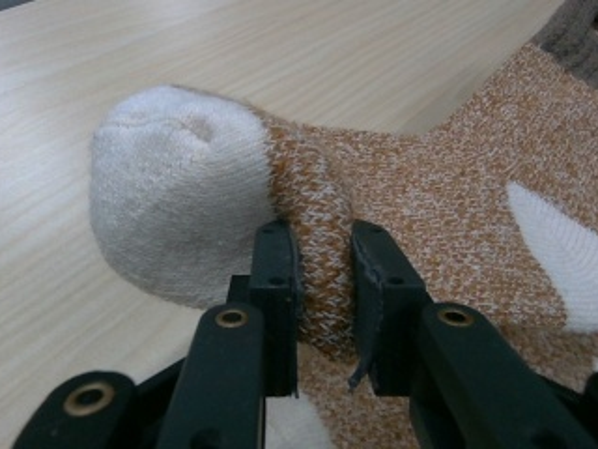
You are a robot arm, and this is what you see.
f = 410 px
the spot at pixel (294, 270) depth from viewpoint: 83 mm
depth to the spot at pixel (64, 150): 256 mm
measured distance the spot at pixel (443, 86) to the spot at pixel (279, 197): 273 mm
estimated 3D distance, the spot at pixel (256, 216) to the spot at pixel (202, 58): 260 mm
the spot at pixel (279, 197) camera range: 110 mm
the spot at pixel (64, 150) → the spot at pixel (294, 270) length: 236 mm
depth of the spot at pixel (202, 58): 327 mm
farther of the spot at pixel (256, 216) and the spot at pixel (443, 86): the spot at pixel (443, 86)
